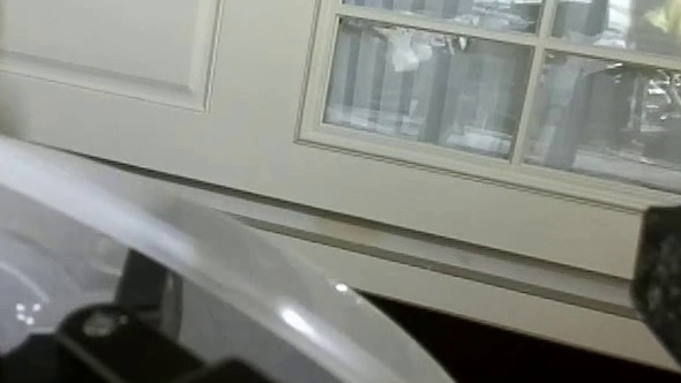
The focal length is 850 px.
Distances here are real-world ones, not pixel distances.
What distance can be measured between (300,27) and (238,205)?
33.5cm

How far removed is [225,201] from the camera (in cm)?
145.3

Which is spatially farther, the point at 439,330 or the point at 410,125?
the point at 439,330

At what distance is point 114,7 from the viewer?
136.9cm

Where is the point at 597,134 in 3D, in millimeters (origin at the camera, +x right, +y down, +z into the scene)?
(377, -87, 1298)

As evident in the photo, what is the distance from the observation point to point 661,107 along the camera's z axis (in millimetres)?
1275

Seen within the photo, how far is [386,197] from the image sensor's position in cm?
137.2

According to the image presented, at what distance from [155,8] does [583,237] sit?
2.502ft

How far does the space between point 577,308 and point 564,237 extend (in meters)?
0.126

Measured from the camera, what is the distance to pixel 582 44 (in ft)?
4.140

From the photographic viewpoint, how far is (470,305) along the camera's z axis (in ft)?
4.672

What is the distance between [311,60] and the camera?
1325mm

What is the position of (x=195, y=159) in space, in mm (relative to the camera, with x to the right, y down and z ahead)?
(-247, -54, 1418)

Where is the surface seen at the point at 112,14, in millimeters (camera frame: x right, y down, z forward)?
(-383, -297, 1373)

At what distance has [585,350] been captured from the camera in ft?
4.621

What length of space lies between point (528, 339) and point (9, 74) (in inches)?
39.55

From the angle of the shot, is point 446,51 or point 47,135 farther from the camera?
point 47,135

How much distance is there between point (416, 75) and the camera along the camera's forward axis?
4.315 ft

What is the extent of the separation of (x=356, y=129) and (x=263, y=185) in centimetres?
18.4

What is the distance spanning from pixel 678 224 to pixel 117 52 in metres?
1.333
